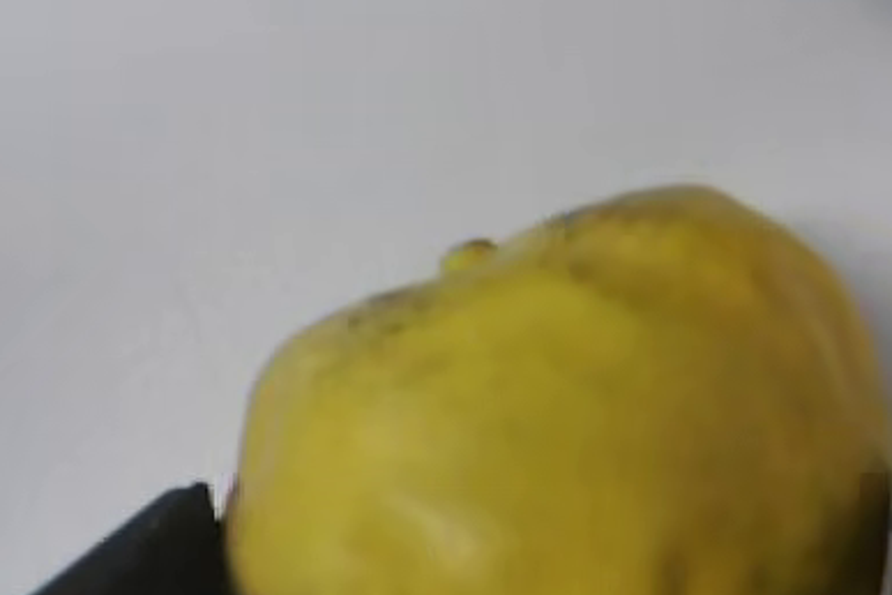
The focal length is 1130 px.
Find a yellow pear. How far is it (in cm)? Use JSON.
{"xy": [561, 494], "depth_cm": 9.0}
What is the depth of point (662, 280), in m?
0.103
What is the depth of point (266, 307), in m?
0.183
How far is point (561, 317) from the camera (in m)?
0.097
